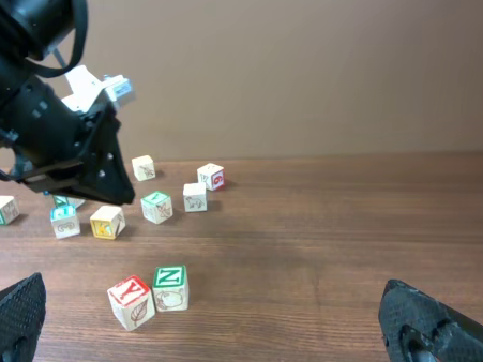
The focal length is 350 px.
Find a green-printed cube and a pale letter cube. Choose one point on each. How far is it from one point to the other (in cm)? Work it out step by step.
Green-printed cube: pixel (169, 285), depth ≈ 32.2 cm
Pale letter cube: pixel (129, 293), depth ≈ 31.5 cm
Offset across the image ≈ 3.7 cm
Depth offset = 32.2 - 31.5 = 0.7 cm
Straight-line distance = √(offset across the image² + depth offset²) = √(3.7² + 0.7²) = 3.8 cm
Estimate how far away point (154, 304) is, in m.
0.332
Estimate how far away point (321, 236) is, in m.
0.416
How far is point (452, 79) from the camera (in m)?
0.557
